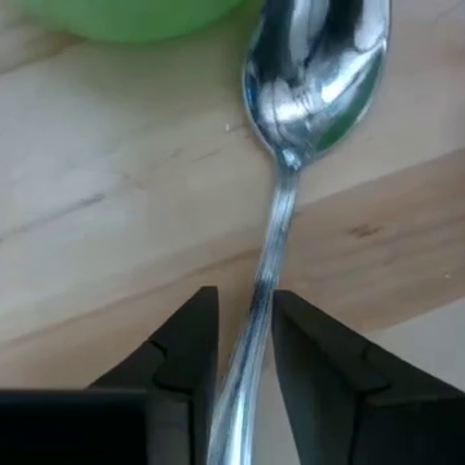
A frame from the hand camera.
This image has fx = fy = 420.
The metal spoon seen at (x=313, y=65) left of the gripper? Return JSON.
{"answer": false}

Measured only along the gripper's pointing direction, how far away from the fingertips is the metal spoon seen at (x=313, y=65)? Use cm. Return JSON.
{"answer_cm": 2.7}

